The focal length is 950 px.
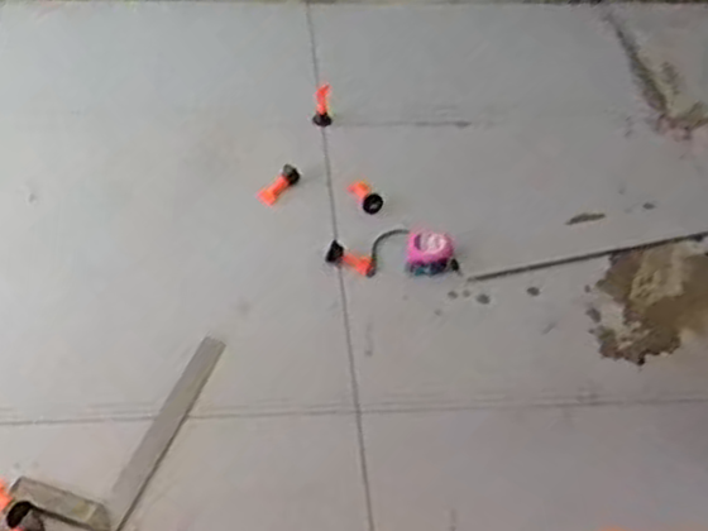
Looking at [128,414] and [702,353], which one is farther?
[702,353]

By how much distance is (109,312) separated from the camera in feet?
4.447

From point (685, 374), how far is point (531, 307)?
0.231 meters

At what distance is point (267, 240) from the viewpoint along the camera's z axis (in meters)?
1.436

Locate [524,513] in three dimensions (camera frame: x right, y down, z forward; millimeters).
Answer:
(207, 304, 1170)

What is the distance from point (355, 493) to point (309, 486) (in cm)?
5.9

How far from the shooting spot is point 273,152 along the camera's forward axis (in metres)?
1.543

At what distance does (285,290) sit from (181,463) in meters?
0.352

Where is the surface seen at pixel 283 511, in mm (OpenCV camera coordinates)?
(-85, 297, 1144)

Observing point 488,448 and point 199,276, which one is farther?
point 199,276

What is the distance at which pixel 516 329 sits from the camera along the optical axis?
137.9cm

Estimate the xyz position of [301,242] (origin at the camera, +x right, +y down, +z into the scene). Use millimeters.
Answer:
(-81, -36, 1451)

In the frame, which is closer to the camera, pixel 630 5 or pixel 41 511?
pixel 41 511

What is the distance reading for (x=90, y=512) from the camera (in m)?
1.080

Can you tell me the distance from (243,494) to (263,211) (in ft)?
1.668

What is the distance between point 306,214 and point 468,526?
59.5cm

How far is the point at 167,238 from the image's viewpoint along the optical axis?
138.6 centimetres

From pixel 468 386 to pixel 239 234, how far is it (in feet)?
1.375

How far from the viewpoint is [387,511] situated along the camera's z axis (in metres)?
1.090

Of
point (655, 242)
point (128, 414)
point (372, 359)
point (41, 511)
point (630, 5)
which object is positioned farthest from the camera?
point (630, 5)

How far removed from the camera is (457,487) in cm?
113.2

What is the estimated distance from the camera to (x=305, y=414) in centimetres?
118.3

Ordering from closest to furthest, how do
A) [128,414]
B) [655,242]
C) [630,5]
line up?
[128,414] → [655,242] → [630,5]
